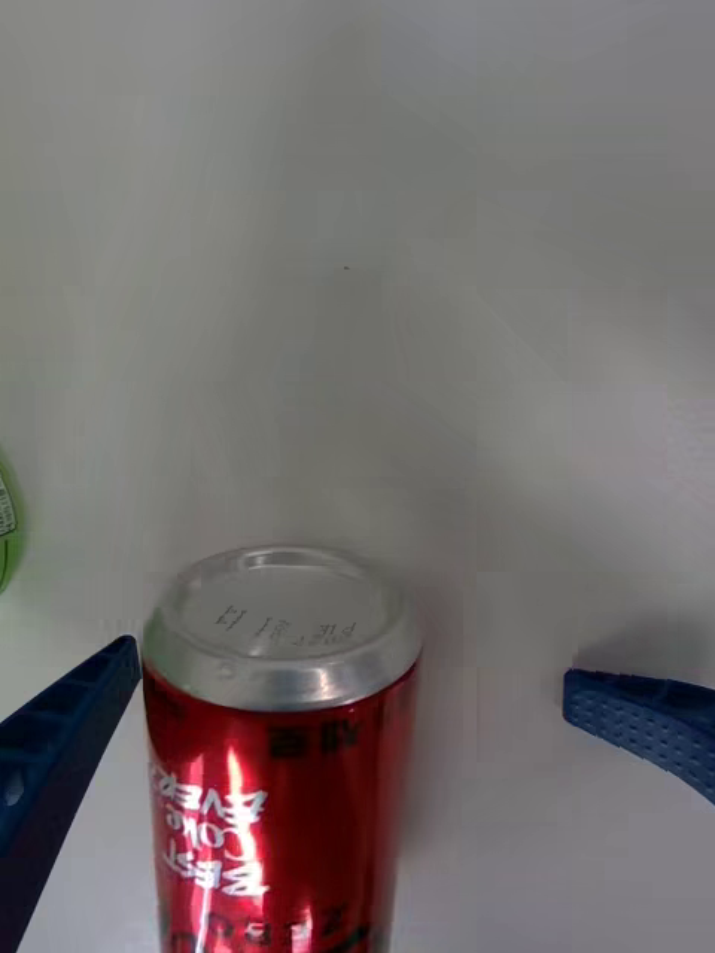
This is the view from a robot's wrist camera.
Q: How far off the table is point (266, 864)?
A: Its height is 5.2 centimeters.
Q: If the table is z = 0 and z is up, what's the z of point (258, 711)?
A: Its height is 5.1 centimeters.
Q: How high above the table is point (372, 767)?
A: It's 4.1 centimeters up.
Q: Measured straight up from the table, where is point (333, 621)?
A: It's 2.7 centimeters up.
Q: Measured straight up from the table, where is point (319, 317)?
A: It's 0.0 centimeters up.
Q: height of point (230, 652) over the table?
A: It's 4.4 centimeters up.
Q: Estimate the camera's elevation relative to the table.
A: It's 12.2 centimeters up.
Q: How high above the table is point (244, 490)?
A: Its height is 0.0 centimeters.
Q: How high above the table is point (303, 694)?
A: Its height is 4.7 centimeters.
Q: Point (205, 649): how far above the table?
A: It's 4.4 centimeters up.
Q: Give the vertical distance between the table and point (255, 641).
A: It's 3.9 centimeters up.
